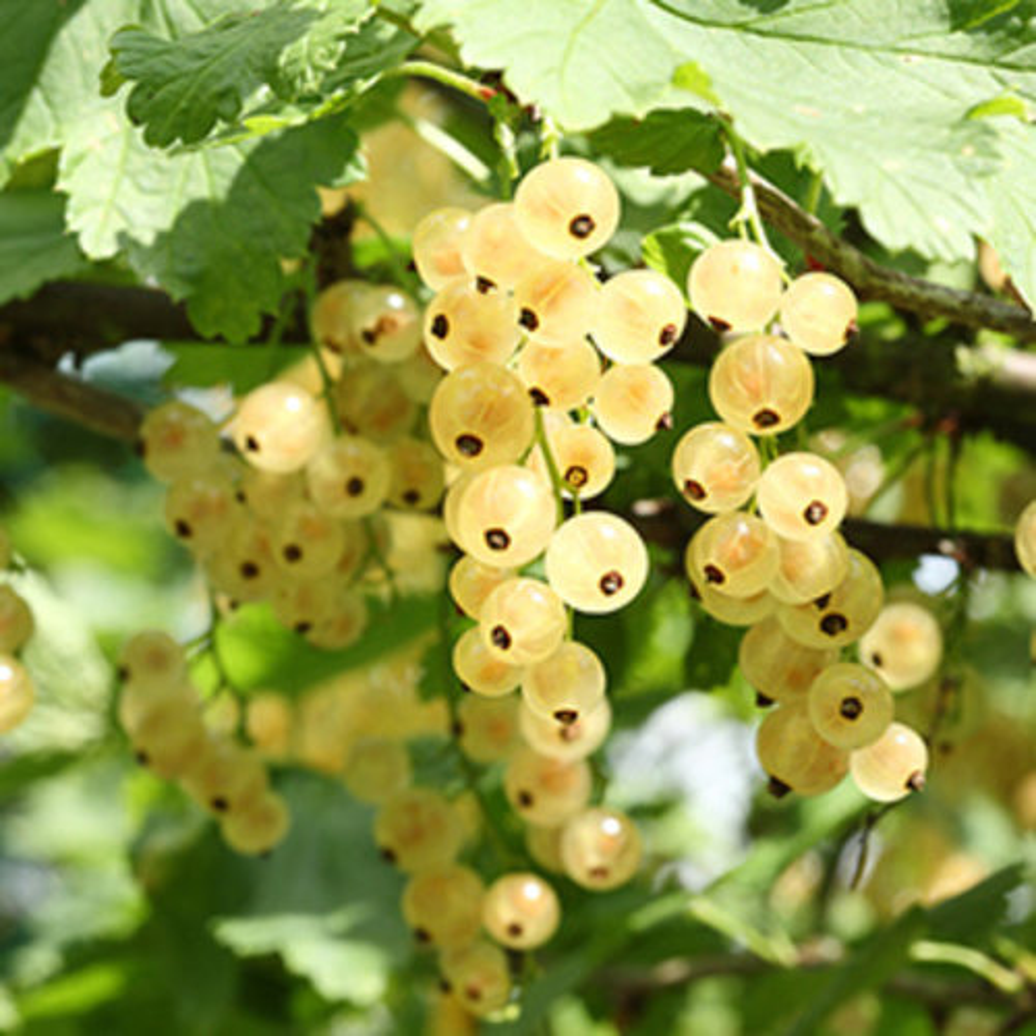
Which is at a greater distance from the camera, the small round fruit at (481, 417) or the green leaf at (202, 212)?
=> green leaf
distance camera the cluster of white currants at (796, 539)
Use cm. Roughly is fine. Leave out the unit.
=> 21
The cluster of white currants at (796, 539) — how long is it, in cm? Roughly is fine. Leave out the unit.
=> 5
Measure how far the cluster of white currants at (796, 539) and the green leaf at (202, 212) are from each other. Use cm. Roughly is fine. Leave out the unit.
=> 8
